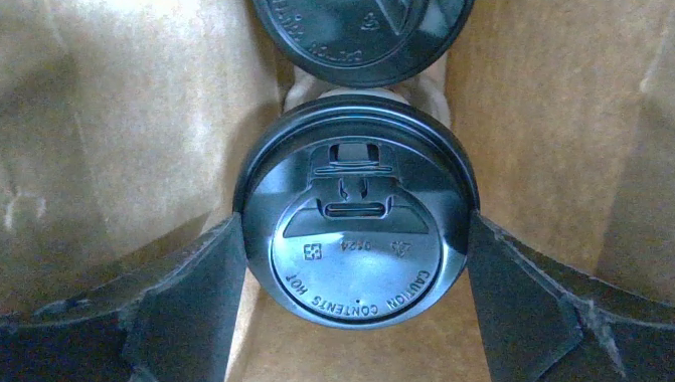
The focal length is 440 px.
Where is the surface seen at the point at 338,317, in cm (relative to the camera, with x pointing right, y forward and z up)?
(0.1, 13.3, -3.8)

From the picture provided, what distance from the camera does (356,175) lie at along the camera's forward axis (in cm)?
13.2

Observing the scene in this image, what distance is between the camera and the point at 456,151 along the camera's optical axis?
0.136m

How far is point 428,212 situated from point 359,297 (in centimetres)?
3.3

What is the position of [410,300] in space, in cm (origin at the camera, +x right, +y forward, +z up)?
(2.2, 13.1, -3.3)

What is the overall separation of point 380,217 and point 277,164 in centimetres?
3.5

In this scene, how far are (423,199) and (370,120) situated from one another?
0.098 ft

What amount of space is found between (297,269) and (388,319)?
0.032 m

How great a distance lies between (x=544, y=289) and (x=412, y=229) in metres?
0.059

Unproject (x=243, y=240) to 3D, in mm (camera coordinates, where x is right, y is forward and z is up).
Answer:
(-27, 131, -15)

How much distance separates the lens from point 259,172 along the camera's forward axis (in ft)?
0.439

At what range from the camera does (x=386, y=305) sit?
13.2 cm

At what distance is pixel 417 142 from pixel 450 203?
0.021 meters

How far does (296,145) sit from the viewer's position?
0.132m

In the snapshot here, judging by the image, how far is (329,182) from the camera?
13.2 cm

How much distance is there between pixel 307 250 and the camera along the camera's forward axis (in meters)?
0.129

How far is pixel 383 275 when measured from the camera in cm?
13.1

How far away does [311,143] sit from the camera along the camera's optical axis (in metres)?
0.131
